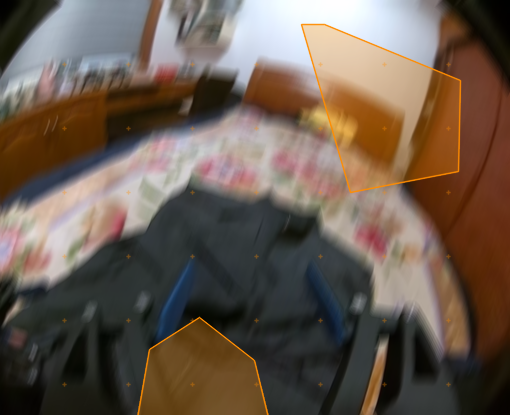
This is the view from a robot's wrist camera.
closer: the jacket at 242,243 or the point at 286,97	the jacket at 242,243
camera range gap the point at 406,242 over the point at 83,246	0.22 m
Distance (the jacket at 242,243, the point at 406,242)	0.57 m
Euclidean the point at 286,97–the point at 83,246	1.74 m
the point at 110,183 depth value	0.47 m
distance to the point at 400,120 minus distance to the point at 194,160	0.55 m
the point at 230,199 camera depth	0.48 m
